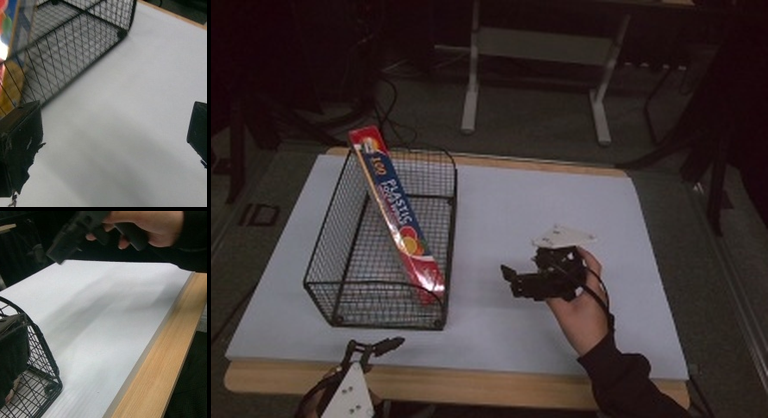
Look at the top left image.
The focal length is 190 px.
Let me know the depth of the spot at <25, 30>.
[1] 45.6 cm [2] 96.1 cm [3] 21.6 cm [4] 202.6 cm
3

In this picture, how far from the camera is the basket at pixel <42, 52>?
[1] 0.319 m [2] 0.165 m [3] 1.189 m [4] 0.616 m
1

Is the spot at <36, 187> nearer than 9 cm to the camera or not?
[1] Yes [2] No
2

